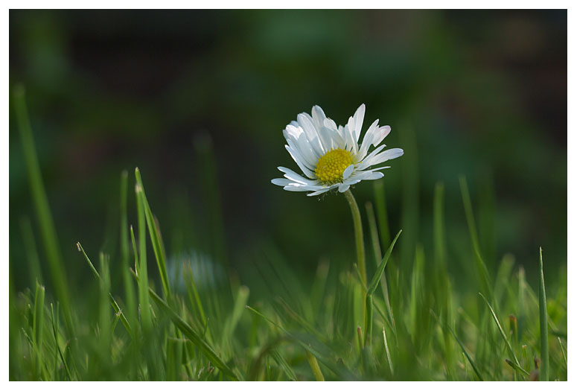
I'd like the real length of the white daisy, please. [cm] Roughly 2.3 centimeters
